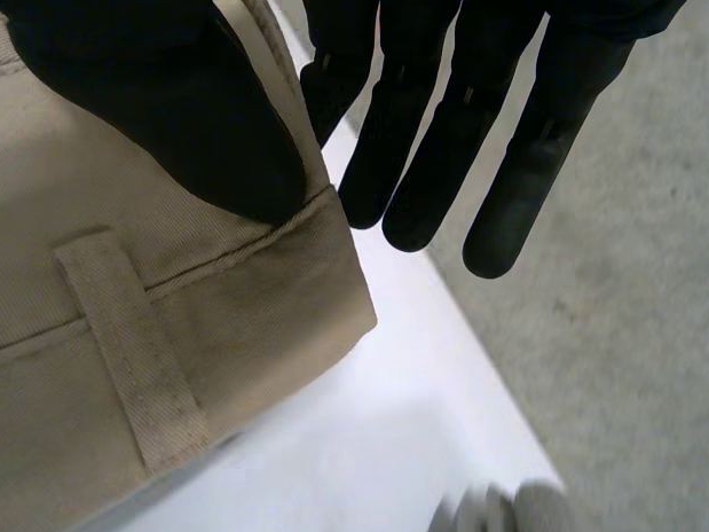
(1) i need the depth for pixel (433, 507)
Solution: Roughly 0.306 metres
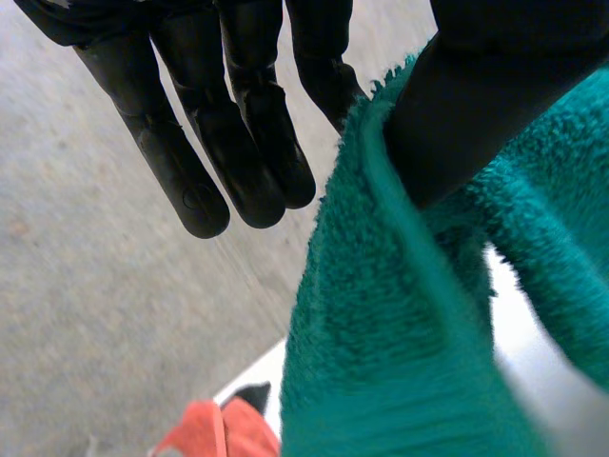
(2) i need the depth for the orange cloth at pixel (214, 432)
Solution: Roughly 0.395 metres
